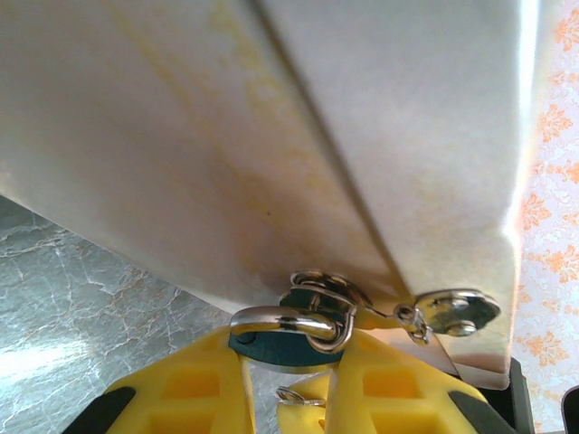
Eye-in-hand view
How far is the point at [191, 305] from me, looking through this camera, in inches? Just the number.

6.8

Check whether the point at [324, 414] lies at a greater depth than the point at [341, 361]. Return a boolean.

true

From the camera's viewpoint, is the point at [532, 250] closer in than the point at [404, 391]? Return a boolean.

false

In terms of depth, which comes first from the camera: the point at [550, 212] or the point at [133, 385]?

point at [133, 385]

Determine the distance from the point at [324, 414] to the point at [550, 212]. [inches] Just the number.

23.9

how far is it the point at [341, 361] to the point at [133, 385]
[inches] Just the number.

1.6

